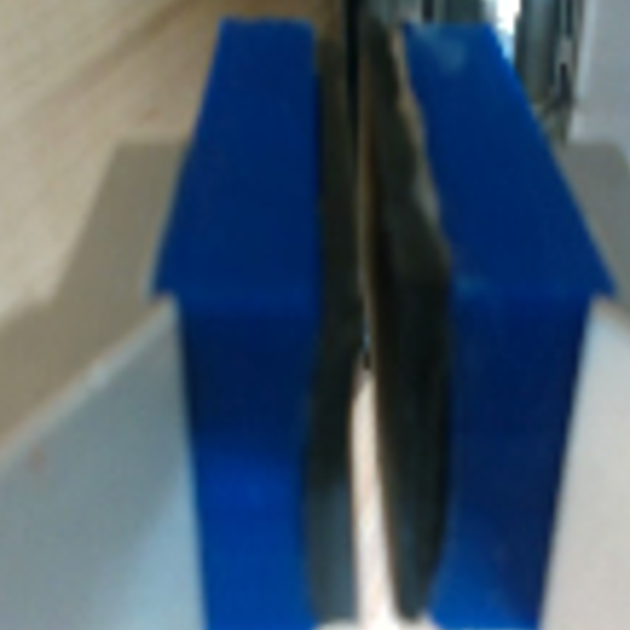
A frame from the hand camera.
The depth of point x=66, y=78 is 15.1 cm.
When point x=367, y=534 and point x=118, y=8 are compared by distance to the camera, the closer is point x=118, y=8.
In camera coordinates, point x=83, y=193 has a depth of 16.1 cm.
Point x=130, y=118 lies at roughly 16.8 cm from the camera.
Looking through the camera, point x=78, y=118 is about 15.5 cm away.
